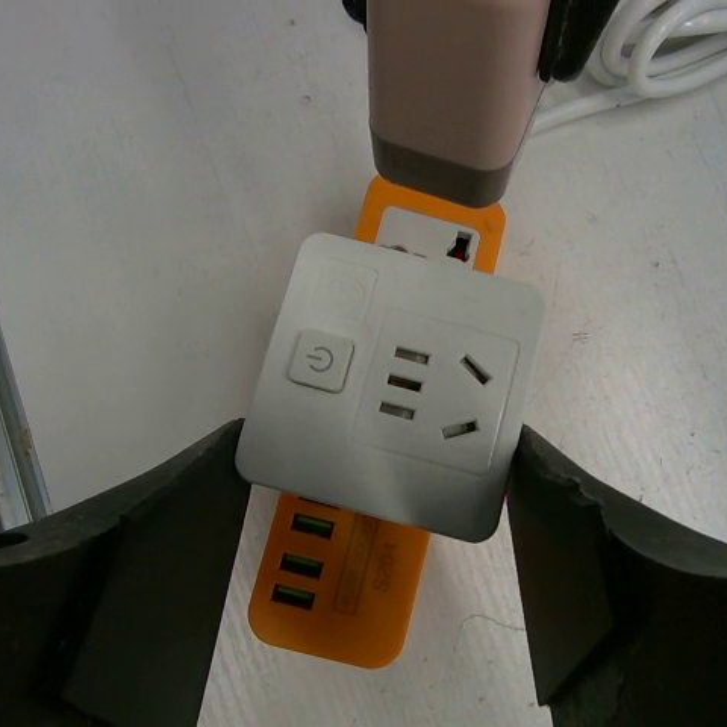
Operator: Is the white charger plug too wide to fit between gripper fingers opened all the way to 100 mm? Write 1 for yes and 0 for no.
Robot: 0
Operator: To drag the orange power strip across to the white charger plug, does it go up or down in the image?
Robot: up
